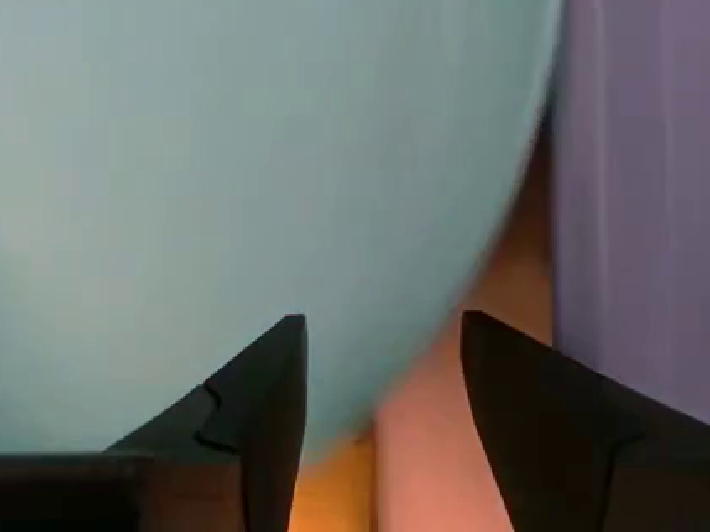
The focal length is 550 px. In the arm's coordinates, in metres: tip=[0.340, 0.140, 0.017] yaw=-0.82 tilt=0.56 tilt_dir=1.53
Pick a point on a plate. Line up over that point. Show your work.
Plate: at (158, 146)
Where the gripper would land: (396, 322)
Offset right in the image ≈ -0.068 m
Offset up in the image ≈ 0.046 m
Image right, in the arm's axes = (cos(yaw), sin(yaw)) = (cos(-0.82), sin(-0.82)) = (0.682, -0.731)
Image up, in the arm's axes = (-sin(yaw), cos(yaw)) = (0.731, 0.682)
Move = offset right × image right + offset up × image up = -0.068 × (0.682, -0.731) + 0.046 × (0.731, 0.682) = (-0.013, 0.081) m
Goal = tip + move = (0.340, 0.140) + (-0.013, 0.081) = (0.327, 0.221) m
Length of the move = √((-0.013)² + 0.081²) = 0.082 m
Lined up before the move (within 0.02 m)? 0.082 ≥ 0.02, so no
